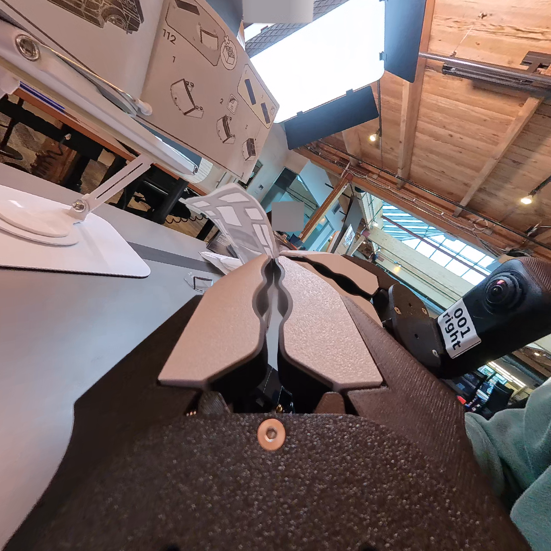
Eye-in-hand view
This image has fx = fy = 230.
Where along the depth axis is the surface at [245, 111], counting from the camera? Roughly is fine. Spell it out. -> thirty-one centimetres
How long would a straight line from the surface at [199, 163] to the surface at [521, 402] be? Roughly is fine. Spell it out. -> three hundred sixty-six centimetres
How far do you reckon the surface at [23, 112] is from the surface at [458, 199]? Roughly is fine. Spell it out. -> five hundred ninety-seven centimetres
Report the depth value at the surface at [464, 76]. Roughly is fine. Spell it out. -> two hundred fourteen centimetres
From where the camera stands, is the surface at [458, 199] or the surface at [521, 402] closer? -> the surface at [521, 402]
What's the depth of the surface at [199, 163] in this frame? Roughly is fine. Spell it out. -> thirty-five centimetres
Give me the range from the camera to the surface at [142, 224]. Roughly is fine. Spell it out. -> forty-nine centimetres
